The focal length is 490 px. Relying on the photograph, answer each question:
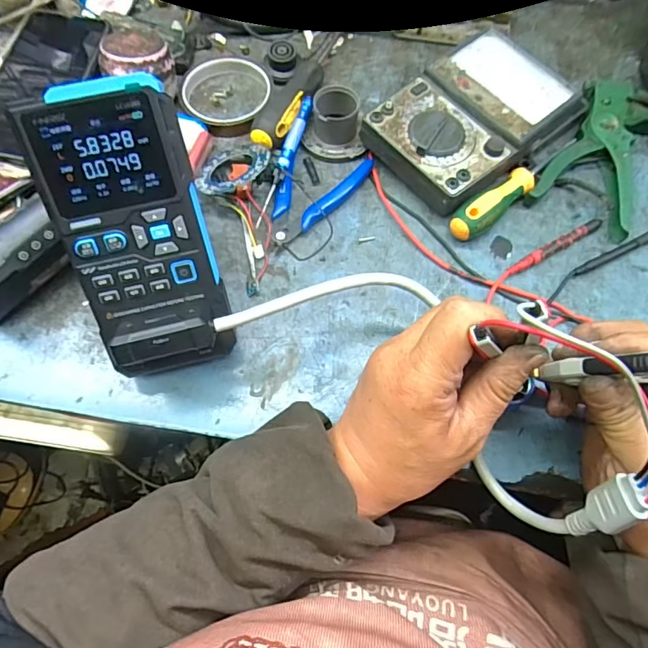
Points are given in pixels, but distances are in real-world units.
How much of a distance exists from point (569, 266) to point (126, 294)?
341mm

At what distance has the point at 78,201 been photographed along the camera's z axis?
290 mm

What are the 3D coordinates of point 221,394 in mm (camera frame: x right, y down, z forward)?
(-76, 52, 361)

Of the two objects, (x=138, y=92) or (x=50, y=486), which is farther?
(x=50, y=486)

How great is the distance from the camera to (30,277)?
1.190 feet

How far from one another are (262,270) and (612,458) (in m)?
0.27

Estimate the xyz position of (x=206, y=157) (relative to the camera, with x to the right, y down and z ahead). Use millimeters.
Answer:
(-105, -149, 437)

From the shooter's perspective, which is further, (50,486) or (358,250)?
(50,486)

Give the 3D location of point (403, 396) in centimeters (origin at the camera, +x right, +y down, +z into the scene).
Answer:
(4.1, 3.7, 25.0)

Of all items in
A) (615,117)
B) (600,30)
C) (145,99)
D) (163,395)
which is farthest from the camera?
(600,30)

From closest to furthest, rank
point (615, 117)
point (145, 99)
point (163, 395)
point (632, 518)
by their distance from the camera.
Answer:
1. point (632, 518)
2. point (145, 99)
3. point (163, 395)
4. point (615, 117)

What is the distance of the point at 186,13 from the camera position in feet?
1.72

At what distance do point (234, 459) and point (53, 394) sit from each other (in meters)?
0.16

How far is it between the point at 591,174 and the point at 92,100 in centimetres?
41.1

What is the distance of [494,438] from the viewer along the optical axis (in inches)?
13.72

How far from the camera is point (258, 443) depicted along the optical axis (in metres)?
0.31

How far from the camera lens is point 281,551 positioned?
267mm

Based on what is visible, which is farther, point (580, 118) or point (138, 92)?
point (580, 118)

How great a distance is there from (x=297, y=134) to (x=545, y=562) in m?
0.40

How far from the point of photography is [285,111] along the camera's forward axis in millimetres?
430

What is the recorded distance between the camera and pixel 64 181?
11.20 inches

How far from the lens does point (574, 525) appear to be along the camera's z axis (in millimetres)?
281

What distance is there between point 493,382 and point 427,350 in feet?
0.14
